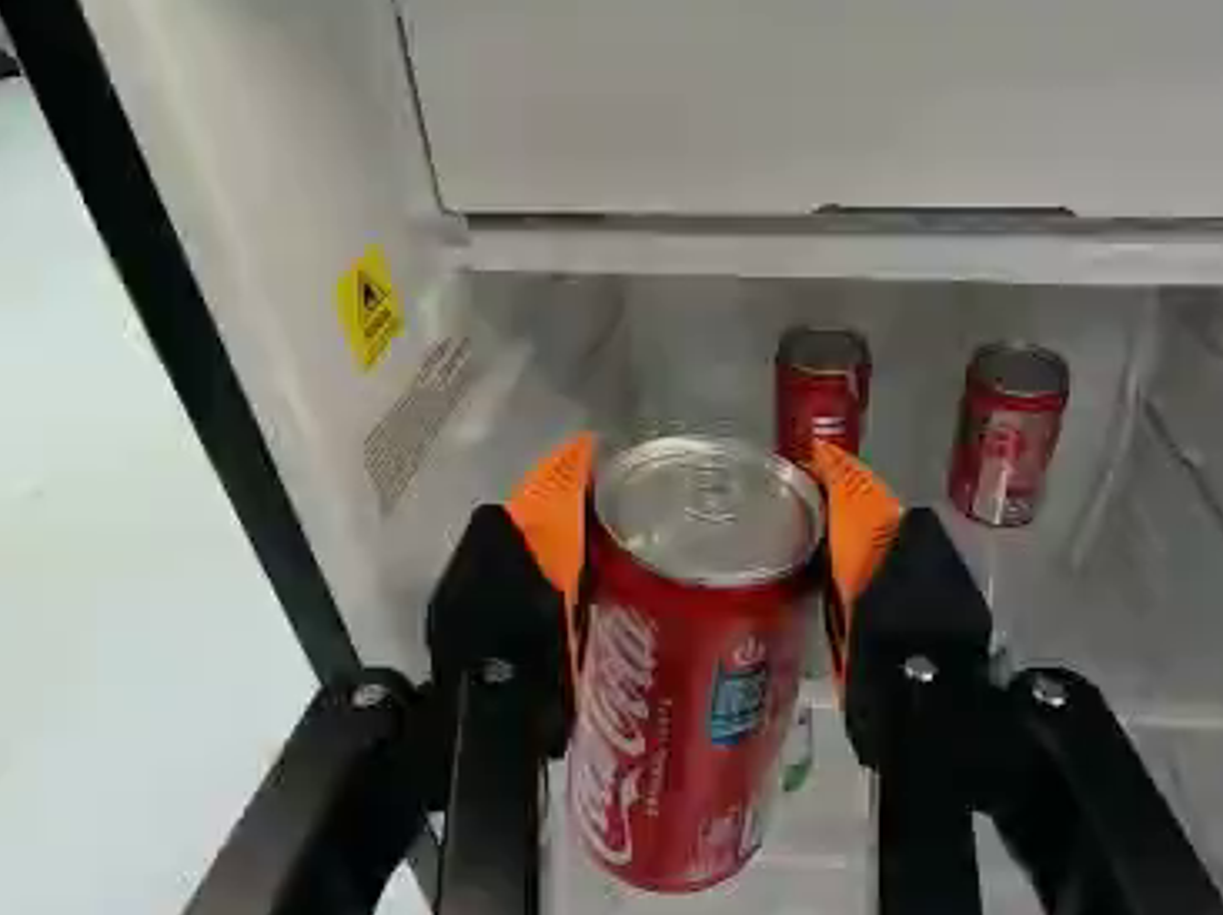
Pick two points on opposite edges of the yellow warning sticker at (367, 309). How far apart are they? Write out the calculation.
True size ≈ 2.9 cm
Endpoints: (355, 265), (380, 351)
Size in pixels = sqrt((380 - 355)^2 + (351 - 265)^2) = 90 px
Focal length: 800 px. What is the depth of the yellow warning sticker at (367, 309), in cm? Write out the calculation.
Depth = focal length * true size / size in pixels = 800 * 2.9 / 90 = 25.8 cm
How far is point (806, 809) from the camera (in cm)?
49.5
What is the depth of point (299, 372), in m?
0.22
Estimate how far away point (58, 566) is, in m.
1.00
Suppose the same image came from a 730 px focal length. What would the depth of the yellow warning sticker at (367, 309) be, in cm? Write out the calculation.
Depth = focal length * true size / size in pixels = 730 * 2.9 / 90 = 23.5 cm
